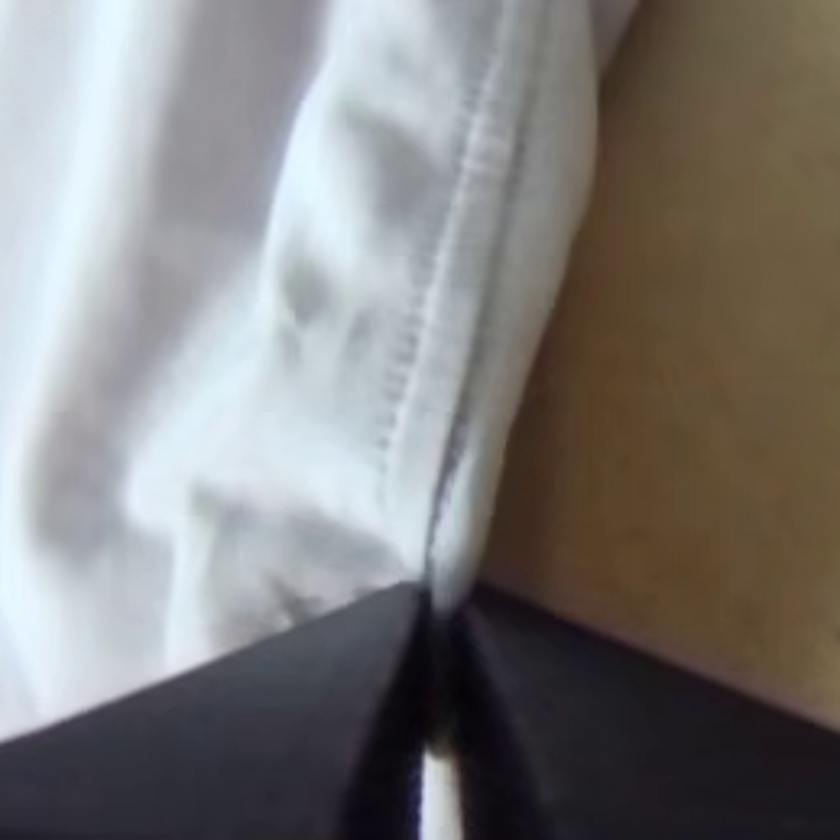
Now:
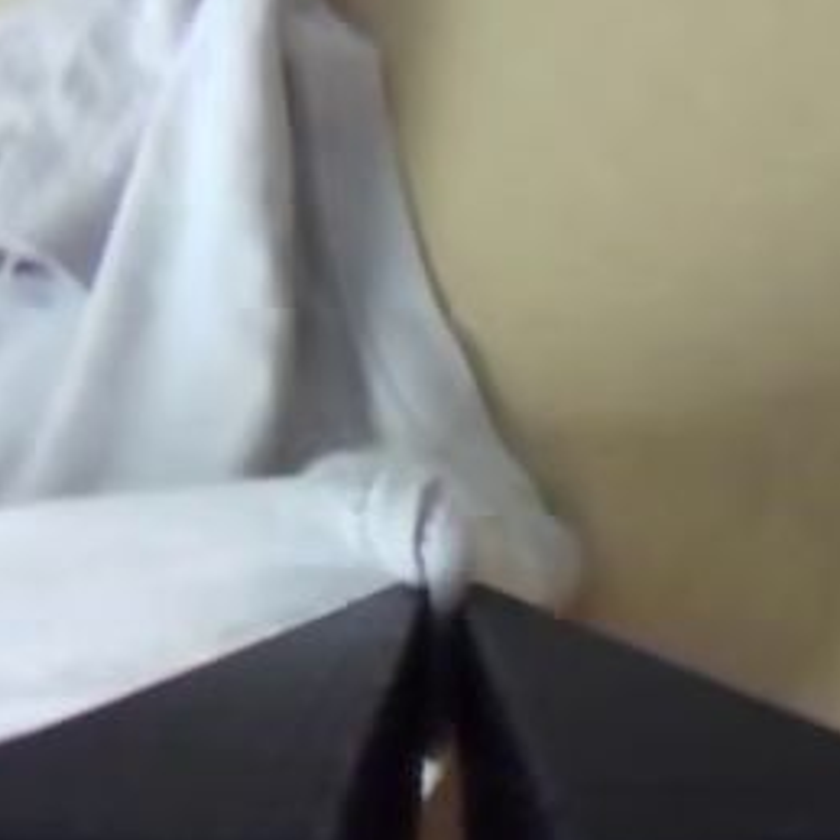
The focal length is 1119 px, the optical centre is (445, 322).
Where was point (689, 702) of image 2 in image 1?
on the gripper
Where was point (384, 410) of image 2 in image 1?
out of view
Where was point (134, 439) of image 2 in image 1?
out of view
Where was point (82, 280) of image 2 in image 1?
out of view
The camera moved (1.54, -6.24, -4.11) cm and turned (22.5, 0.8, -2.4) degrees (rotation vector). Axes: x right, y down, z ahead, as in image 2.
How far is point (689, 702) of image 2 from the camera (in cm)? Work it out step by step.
Match in image 1: it moves with the camera, so can't triangulate
Depth by eye ≈ 6.7 cm
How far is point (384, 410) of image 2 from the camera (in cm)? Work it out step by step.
Match in image 1: out of view, so can't triangulate
Depth by eye ≈ 27.0 cm
